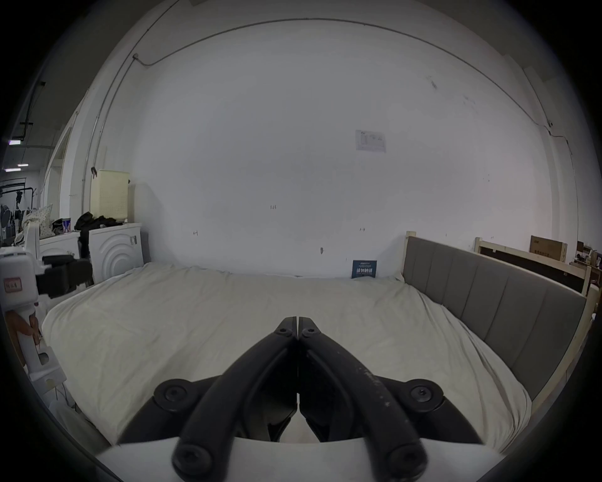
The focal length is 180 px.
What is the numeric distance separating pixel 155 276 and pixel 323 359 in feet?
4.200

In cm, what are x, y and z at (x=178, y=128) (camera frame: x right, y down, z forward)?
(-109.1, -99.9, 111.9)

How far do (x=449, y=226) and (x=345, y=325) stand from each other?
48.65 inches

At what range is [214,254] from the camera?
4.135 ft

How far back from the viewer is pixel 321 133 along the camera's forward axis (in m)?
1.088

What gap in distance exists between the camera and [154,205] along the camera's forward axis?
4.058ft

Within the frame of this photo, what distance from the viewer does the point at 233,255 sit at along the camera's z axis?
4.109 ft

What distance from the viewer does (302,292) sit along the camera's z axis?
915 mm

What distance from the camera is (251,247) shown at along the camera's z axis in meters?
1.235

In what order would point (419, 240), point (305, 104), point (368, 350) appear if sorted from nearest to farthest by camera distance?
1. point (368, 350)
2. point (419, 240)
3. point (305, 104)

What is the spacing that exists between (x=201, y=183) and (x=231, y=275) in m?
0.740

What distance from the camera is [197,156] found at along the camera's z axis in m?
1.154

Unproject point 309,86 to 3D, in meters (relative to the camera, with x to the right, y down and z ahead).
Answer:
(0.061, -1.191, 1.024)

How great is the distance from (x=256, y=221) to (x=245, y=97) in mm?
1016

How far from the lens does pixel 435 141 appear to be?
1.026m

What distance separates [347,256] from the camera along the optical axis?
120.7cm

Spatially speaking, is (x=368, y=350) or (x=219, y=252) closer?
(x=368, y=350)

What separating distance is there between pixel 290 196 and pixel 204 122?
38.96 inches

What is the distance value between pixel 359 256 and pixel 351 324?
2.146ft

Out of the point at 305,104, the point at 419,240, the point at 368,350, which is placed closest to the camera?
the point at 368,350

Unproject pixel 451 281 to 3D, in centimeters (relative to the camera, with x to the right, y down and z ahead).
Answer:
(65.3, 17.6, 58.4)

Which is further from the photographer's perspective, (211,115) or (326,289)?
(211,115)
